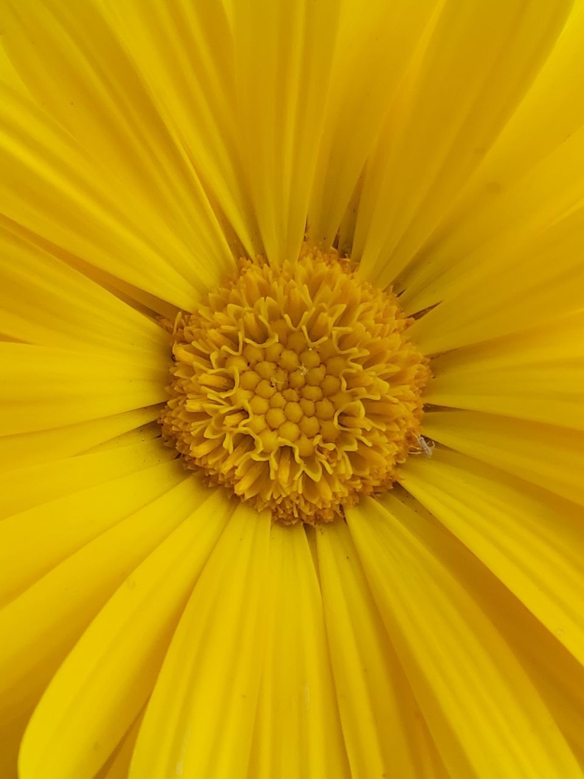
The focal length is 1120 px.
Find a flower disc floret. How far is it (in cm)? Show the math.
Pixel: (297, 387)
Edges: (255, 261), (336, 513)
Span in the image = sqrt((336 - 255)**2 + (513 - 261)**2) = 265 px
Real span ~ 1.4 cm
Depth = focal length * real span / span in the image = 1120 * 1.4 / 265 = 5.9 cm
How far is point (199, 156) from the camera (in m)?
0.058
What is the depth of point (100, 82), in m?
0.053
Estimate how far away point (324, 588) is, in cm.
5.9
